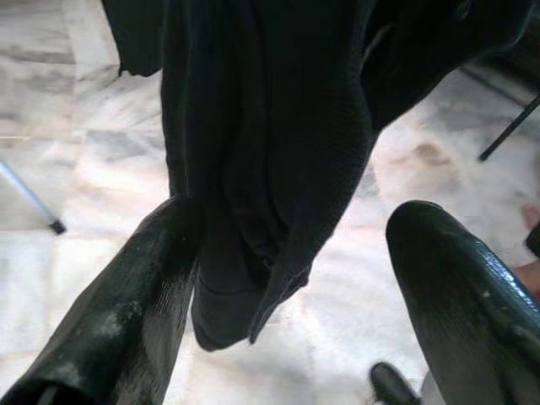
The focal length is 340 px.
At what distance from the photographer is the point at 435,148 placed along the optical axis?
1062 millimetres

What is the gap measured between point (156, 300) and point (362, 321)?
0.774 metres

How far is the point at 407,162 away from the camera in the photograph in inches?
40.13

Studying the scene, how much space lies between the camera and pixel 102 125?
0.959 m

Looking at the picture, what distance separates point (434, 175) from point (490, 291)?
1048mm

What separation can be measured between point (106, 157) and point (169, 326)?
37.45 inches

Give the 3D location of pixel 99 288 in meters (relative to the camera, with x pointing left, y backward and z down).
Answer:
(0.030, -0.059, 0.014)

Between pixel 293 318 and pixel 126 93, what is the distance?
819 millimetres

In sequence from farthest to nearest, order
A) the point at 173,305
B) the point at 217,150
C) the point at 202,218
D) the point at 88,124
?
the point at 88,124 → the point at 217,150 → the point at 202,218 → the point at 173,305

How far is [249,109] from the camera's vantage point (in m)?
0.098

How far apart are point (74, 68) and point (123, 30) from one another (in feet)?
1.053

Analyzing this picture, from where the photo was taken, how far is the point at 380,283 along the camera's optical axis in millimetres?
813

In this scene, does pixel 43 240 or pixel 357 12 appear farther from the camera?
pixel 43 240

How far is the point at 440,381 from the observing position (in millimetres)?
74

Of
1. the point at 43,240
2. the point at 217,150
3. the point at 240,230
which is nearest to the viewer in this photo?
the point at 217,150

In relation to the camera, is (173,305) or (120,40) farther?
(120,40)

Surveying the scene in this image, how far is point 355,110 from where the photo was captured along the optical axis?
0.277 feet

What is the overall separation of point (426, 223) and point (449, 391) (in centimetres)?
3.7

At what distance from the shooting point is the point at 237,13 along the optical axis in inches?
3.29

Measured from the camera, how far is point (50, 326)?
69.2 centimetres

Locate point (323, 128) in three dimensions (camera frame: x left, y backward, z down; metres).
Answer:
(-0.014, -0.089, -0.020)

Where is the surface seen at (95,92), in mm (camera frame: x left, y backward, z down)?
(531, -1022, -343)

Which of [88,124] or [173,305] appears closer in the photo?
[173,305]
